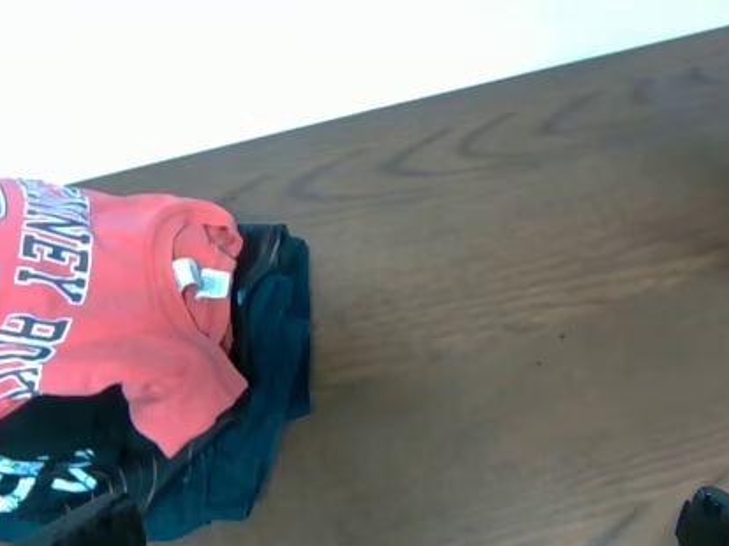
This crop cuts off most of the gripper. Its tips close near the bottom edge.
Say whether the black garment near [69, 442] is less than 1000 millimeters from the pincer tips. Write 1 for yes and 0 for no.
1
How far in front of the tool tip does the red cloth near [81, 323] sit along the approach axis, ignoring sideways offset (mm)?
About 284 millimeters
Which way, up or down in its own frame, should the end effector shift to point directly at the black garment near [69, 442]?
Down
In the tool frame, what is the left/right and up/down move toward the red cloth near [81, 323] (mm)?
232 millimeters to the left, then 107 millimeters down
